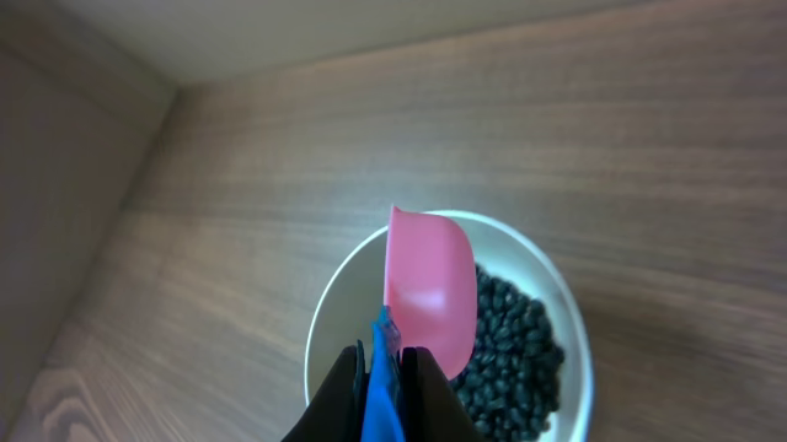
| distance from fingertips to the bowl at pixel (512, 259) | 6 in |
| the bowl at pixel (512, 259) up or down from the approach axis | down |
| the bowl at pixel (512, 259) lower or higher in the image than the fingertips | higher |
